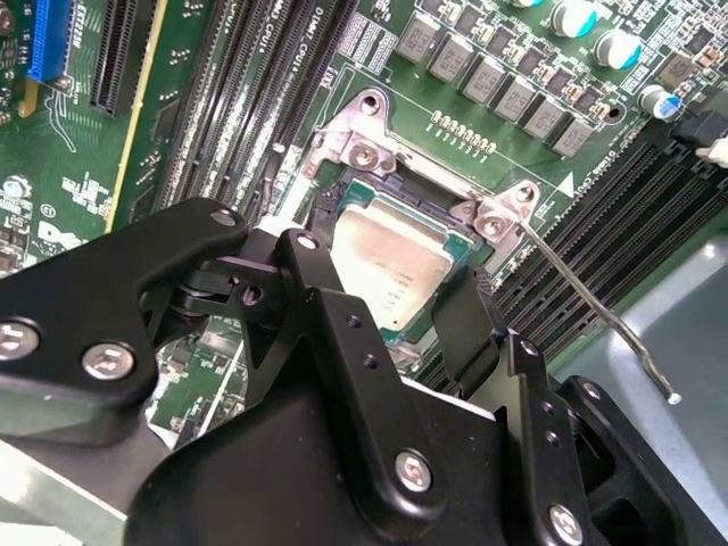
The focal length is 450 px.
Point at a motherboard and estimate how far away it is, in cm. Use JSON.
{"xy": [382, 125], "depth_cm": 13.2}
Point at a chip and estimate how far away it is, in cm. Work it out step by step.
Position in the image: (453, 56)
Opposite edges: (440, 79), (462, 38)
Apparent size = √((462 - 440)² + (79 - 38)²) = 47 px
True size ≈ 1.1 cm
Depth = focal length × true size / apparent size = 450 × 1.1 / 47 = 10.5 cm
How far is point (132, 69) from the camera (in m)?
0.125
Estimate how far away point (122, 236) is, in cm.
8.6
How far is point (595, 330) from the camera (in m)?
0.171
